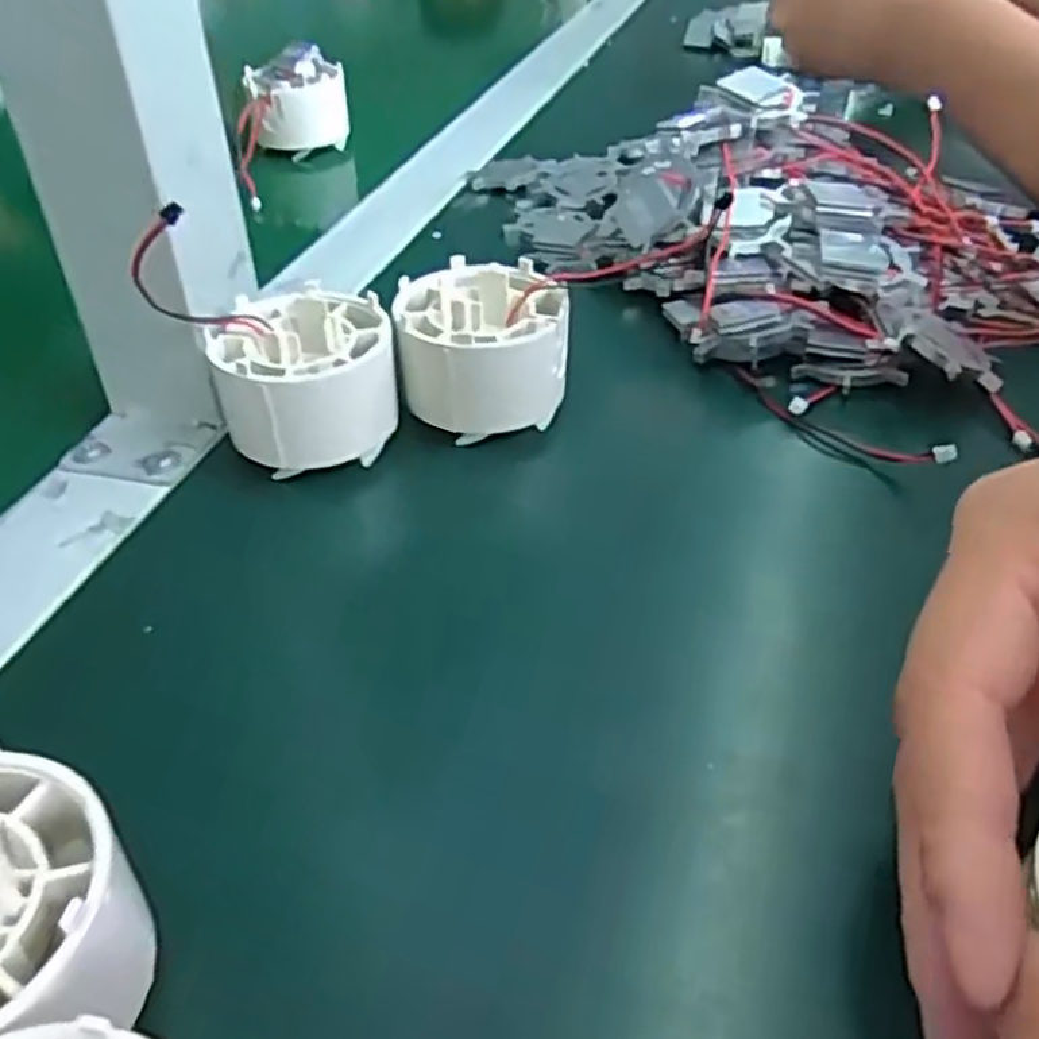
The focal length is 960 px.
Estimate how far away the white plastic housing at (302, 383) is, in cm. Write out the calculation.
Opposite edges: (212, 383), (397, 383)
True span ≈ 5.5 cm
Span in pixels = 397 - 212 = 185 px
Distance from the camera = focal length * true span / span in pixels = 960 * 5.5 / 185 = 28.5 cm
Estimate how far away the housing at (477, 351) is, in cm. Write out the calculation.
Opposite edges: (460, 254), (460, 445)
True span ≈ 5.9 cm
Span in pixels = 445 - 254 = 191 px
Distance from the camera = focal length * true span / span in pixels = 960 * 5.9 / 191 = 29.7 cm
